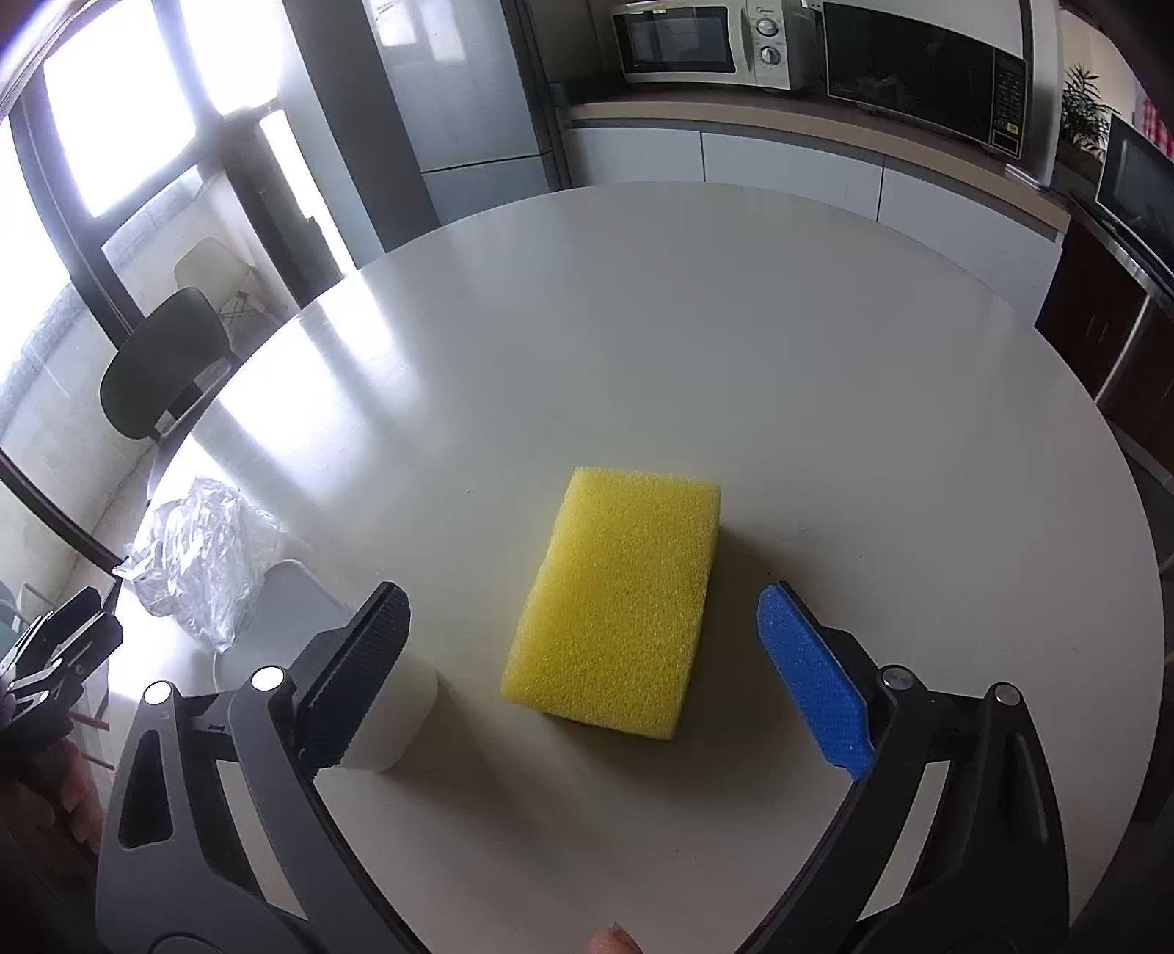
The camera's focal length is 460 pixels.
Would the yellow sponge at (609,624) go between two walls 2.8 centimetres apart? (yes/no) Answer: no
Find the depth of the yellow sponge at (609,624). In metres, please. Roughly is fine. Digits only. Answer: 0.14
